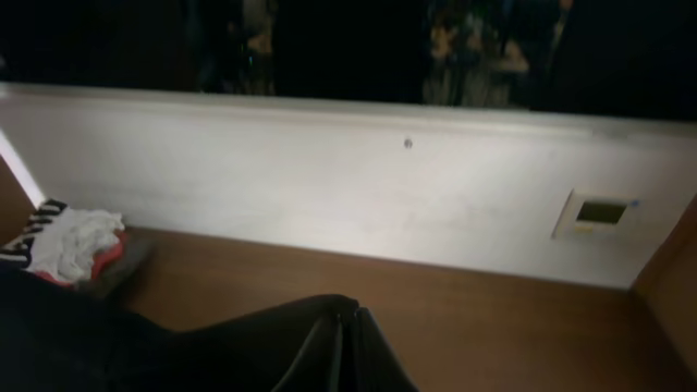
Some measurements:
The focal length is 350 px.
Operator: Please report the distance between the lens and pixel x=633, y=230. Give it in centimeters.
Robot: around 73.9 centimeters
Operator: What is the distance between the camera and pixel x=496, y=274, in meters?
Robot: around 0.871 meters
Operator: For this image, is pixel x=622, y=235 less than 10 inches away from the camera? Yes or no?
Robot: no
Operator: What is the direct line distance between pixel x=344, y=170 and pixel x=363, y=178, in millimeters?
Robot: around 45 millimeters
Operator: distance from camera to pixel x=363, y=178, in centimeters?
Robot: around 78.9 centimeters
